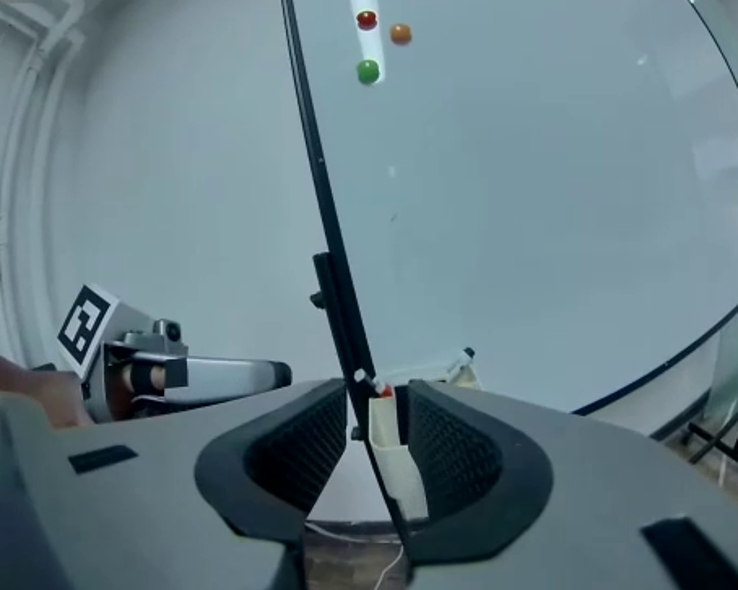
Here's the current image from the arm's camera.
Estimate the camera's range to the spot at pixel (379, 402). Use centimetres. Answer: Its depth is about 26.8 cm.
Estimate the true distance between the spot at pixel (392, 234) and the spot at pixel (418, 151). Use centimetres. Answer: Around 10.9 cm, point to point.
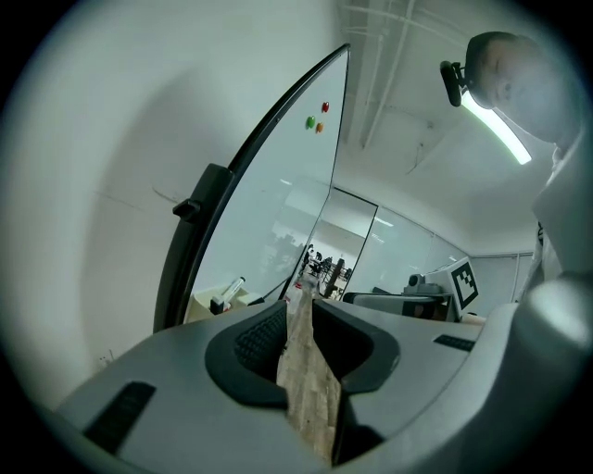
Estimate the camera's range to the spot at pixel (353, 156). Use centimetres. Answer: Its depth is about 250.1 cm.
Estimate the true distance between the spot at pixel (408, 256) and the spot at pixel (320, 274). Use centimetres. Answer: Around 227.9 cm, point to point.
